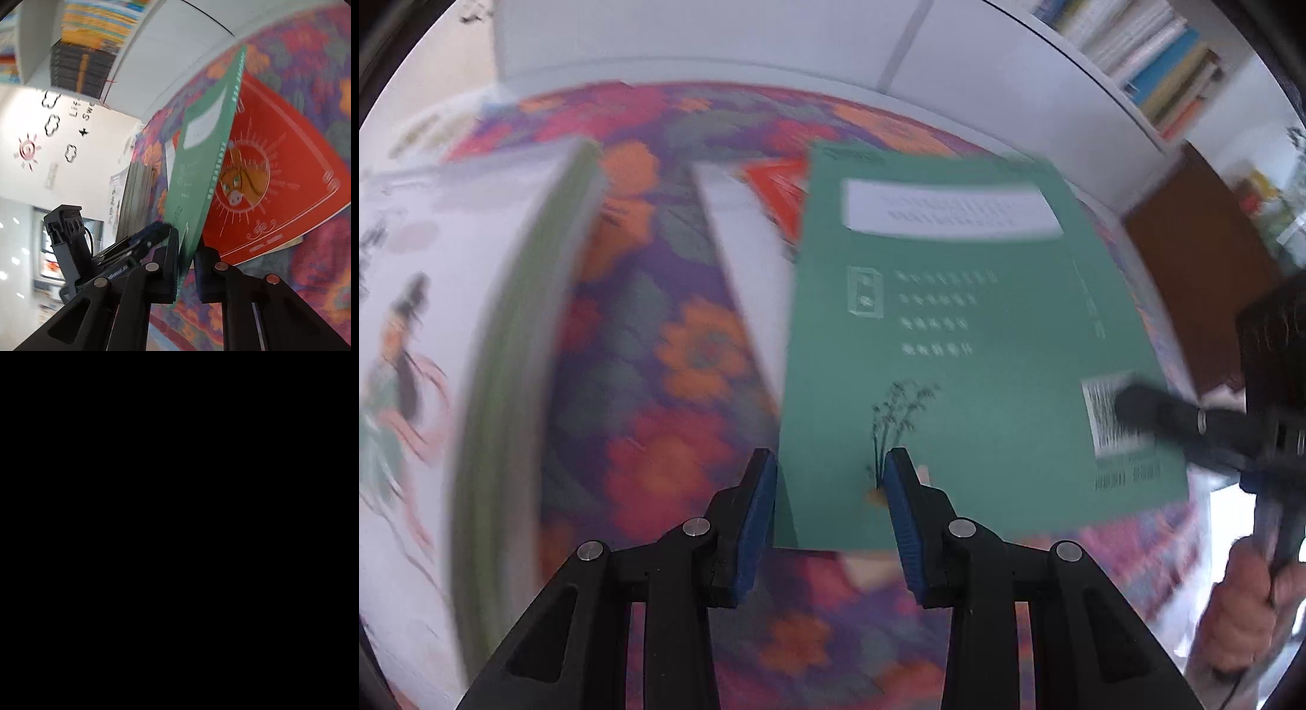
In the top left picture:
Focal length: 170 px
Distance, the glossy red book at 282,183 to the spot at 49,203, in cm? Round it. The distance is about 180 cm.
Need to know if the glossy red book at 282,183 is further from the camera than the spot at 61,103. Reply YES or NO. NO
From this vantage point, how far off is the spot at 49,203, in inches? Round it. 51 in.
